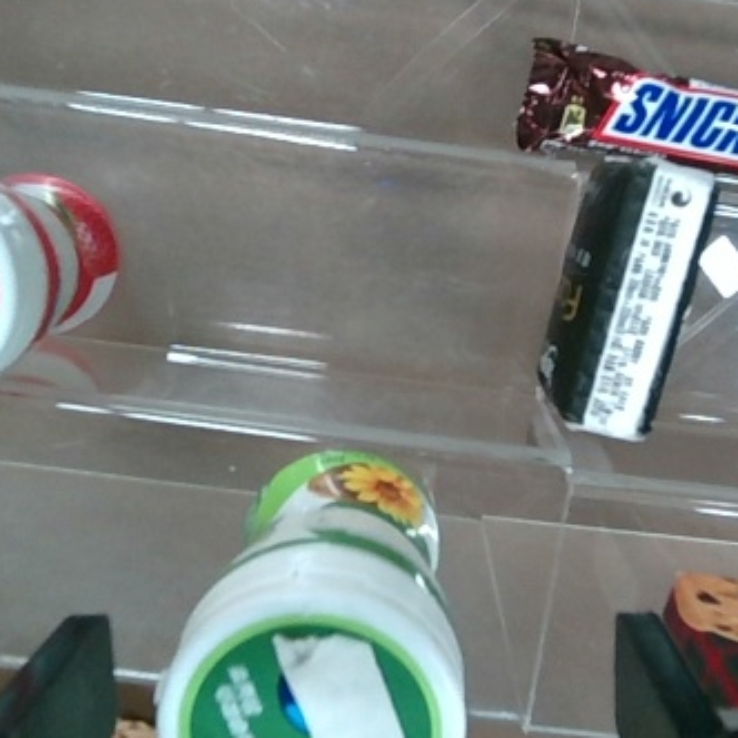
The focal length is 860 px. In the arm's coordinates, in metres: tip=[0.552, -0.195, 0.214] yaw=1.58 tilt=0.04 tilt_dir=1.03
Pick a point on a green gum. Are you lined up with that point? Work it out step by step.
Green gum: at (316, 703)
Spot straight below the gripper: (367, 624)
Offset right in the picture ~ -0.009 m
Offset up in the picture ~ -0.010 m
Picture right, in the arm's axes = (cos(yaw), sin(yaw)) = (cos(1.58), sin(1.58)) = (-0.009, 1.000)
Picture up, in the arm's axes = (-sin(yaw), cos(yaw)) = (-1.000, -0.009)
Move = offset right * picture right + offset up * picture up = -0.009 * (-0.009, 1.000) + (-0.010) * (-1.000, -0.009) = (0.010, -0.009) m
Goal = tip + move = (0.552, -0.195) + (0.010, -0.009) = (0.562, -0.204) m
Distance to move = sqrt(0.010**2 + (-0.009)**2) = 0.013 m
Lined up (within 0.02 m)? 0.013 < 0.02, so yes
